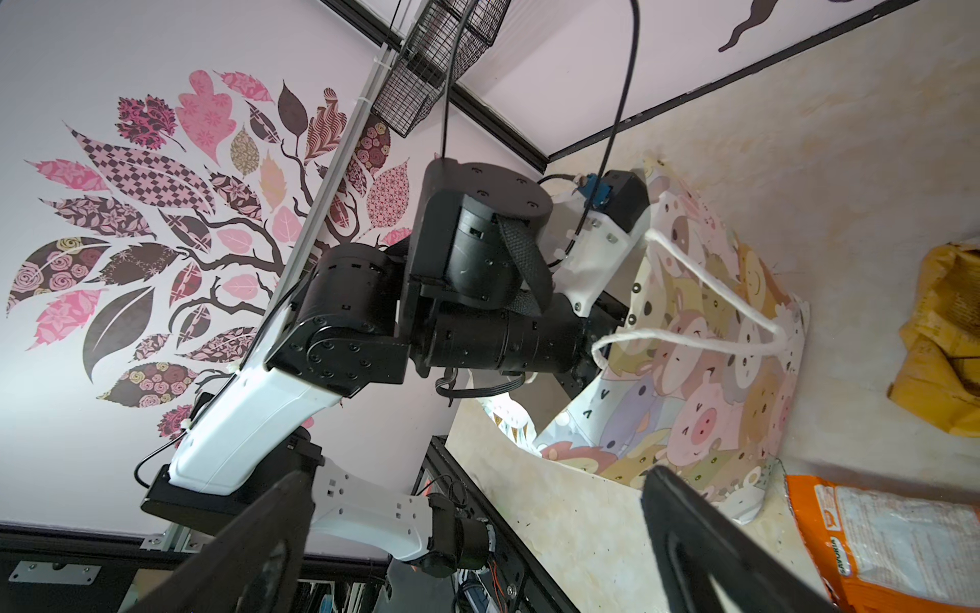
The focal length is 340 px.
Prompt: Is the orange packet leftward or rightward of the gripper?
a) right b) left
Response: a

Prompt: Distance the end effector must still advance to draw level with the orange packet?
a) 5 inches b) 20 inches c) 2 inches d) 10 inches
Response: c

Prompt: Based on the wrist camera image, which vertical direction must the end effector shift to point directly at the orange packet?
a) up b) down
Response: b

